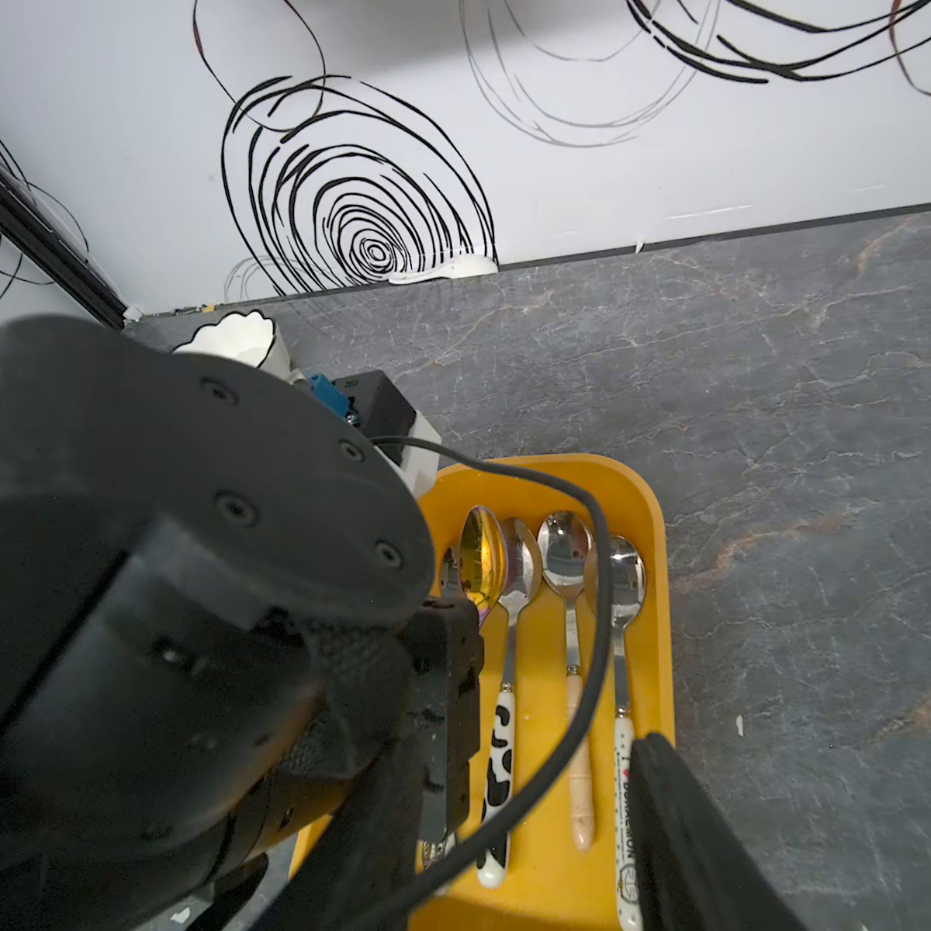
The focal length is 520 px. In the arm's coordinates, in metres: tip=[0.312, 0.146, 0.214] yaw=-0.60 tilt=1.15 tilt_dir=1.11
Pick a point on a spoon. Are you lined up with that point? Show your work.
Spoon: pixel (562, 534)
Spot straight below the gripper: (652, 851)
Error right in the image ≈ -0.032 m
Error up in the image ≈ 0.149 m
Image right, in the arm's axes = (cos(yaw), sin(yaw)) = (cos(-0.60), sin(-0.60)) = (0.825, -0.565)
Image up, in the arm's axes = (-sin(yaw), cos(yaw)) = (0.565, 0.825)
Move = error right × image right + error up × image up = -0.032 × (0.825, -0.565) + 0.149 × (0.565, 0.825) = (0.058, 0.141) m
Goal = tip + move = (0.312, 0.146) + (0.058, 0.141) = (0.370, 0.287) m
Distance to move = √(0.058² + 0.141²) = 0.152 m
Lined up (within 0.02 m)? 0.152 ≥ 0.02, so no
